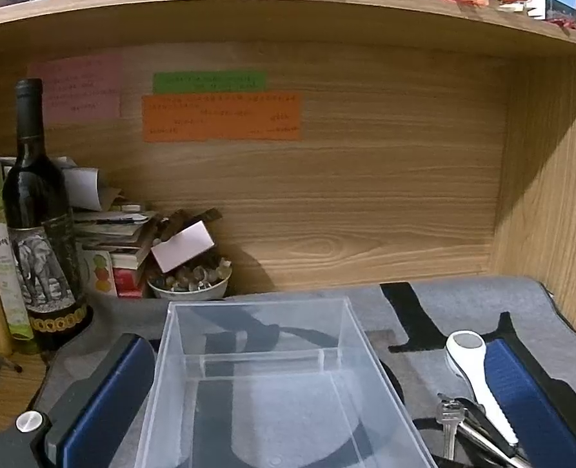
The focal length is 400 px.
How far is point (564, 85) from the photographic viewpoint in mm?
387

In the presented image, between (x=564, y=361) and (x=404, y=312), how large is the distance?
209 millimetres

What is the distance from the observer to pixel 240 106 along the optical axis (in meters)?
0.490

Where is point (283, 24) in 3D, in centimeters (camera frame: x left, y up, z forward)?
(0.8, 21.1, 36.2)

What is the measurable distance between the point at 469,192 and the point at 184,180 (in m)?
0.419

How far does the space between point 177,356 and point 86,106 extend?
0.354m

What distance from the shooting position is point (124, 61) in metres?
0.450

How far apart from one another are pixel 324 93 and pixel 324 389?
36.1 cm

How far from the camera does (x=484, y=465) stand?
24.2cm

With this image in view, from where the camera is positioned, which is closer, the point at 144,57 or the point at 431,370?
the point at 431,370

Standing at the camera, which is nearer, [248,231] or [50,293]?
[50,293]

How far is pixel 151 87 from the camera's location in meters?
0.467

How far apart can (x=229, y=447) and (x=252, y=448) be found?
0.69 inches

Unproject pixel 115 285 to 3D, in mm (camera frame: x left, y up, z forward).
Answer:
(200, -60, 424)

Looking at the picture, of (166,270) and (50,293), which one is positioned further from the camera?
(166,270)

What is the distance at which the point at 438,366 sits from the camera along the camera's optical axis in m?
0.370

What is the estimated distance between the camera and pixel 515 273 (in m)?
0.526

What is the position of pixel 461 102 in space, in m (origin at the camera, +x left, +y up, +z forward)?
(-0.251, 0.193, 0.515)

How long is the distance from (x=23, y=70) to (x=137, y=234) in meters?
0.300

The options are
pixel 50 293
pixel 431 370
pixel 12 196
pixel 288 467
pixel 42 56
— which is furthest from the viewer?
pixel 42 56

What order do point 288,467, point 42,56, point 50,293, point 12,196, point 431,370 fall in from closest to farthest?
1. point 288,467
2. point 12,196
3. point 50,293
4. point 431,370
5. point 42,56

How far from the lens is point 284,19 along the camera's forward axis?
332mm

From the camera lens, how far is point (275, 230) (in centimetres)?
54.7
